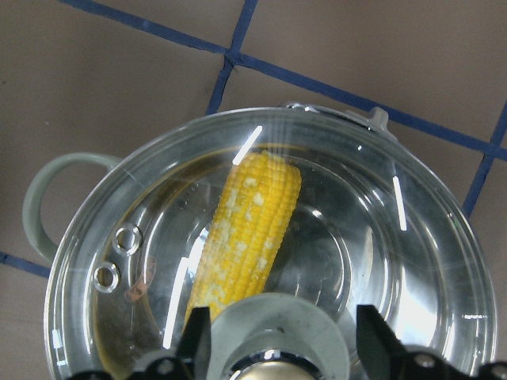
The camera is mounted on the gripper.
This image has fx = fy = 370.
fingertips to the corn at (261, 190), full move in tool frame pls

0.008 meters left, 0.052 meters up and 0.073 meters forward

fingertips to the lid, full move in tool frame pls

0.075 meters right, 0.016 meters up and 0.105 meters forward

